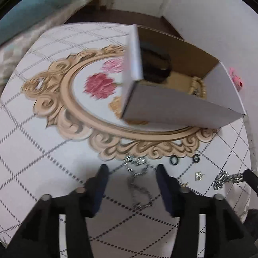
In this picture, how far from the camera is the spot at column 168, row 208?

About 7.0 centimetres

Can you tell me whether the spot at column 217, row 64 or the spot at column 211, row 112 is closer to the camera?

The spot at column 211, row 112

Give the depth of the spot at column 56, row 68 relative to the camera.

About 15.5 centimetres

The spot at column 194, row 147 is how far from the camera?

About 16.1 centimetres

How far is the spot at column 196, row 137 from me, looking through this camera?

About 16.9 centimetres

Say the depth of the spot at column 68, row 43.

About 18.1 centimetres

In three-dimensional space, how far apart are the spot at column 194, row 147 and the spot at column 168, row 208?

About 11.9 centimetres

